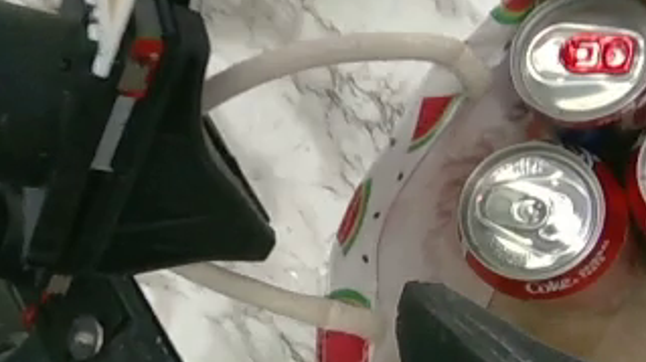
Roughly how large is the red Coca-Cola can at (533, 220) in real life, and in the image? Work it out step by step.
Actual span ~ 6.2 cm
Edge pixels: (458, 212), (629, 232)
Span in pixels = sqrt((629 - 458)**2 + (232 - 212)**2) = 172 px
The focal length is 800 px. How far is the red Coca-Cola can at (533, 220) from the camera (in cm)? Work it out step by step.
Distance from the camera = focal length * actual span / span in pixels = 800 * 6.2 / 172 = 28.8 cm
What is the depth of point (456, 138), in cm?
33.6
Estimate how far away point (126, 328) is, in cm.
54.0
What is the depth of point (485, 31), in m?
0.30
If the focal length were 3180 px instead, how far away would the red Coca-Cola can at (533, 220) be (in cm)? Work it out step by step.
Distance from the camera = focal length * actual span / span in pixels = 3180 * 6.2 / 172 = 114.6 cm
